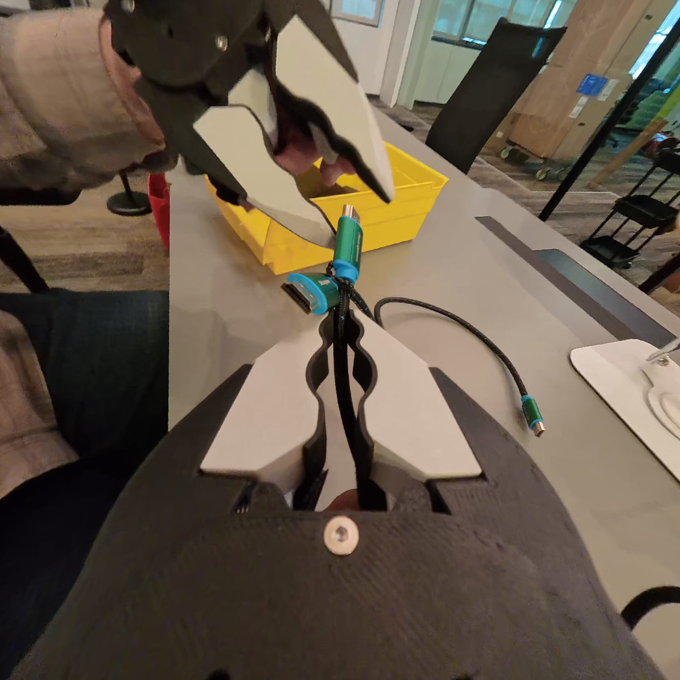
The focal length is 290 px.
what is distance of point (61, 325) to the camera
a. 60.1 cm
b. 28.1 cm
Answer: b
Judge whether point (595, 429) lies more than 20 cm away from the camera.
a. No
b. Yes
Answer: b
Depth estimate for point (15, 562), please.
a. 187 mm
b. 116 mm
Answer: a
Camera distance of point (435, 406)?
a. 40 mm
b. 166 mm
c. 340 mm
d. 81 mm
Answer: d
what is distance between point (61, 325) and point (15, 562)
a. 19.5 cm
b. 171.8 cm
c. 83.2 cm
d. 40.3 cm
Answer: a
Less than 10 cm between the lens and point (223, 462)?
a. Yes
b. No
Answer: a
